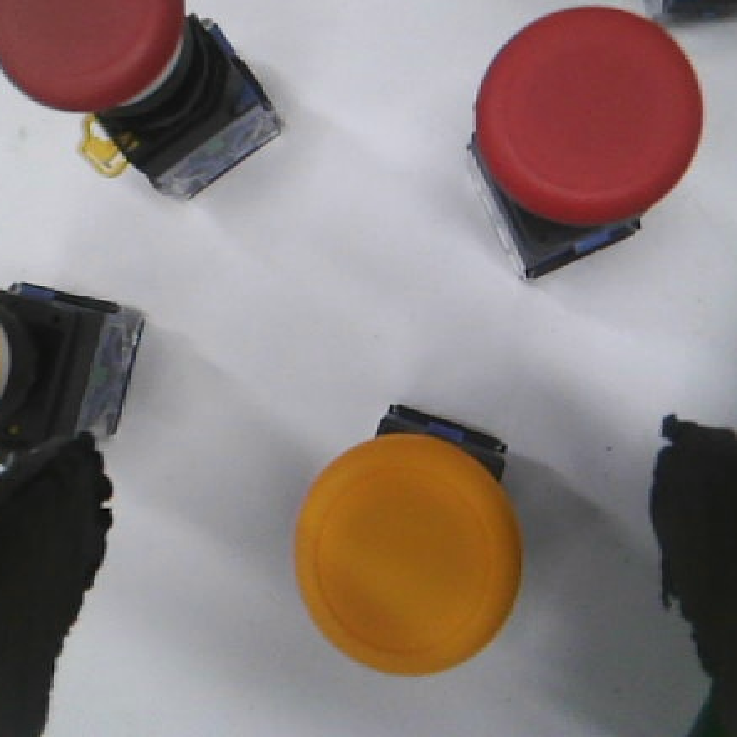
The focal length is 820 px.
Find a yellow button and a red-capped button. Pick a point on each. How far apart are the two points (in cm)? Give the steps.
Yellow button: at (407, 545), depth ~ 13.6 cm
Red-capped button: at (590, 109), depth ~ 13.9 cm
Difference across the image ~ 7.9 cm
Depth difference = 13.9 - 13.6 = 0.3 cm
Straight-line distance = sqrt(difference across the image**2 + depth difference**2) = sqrt(7.9**2 + 0.3**2) = 7.9 cm
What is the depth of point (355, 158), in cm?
22.0
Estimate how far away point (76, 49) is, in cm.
15.1
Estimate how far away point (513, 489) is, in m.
0.21
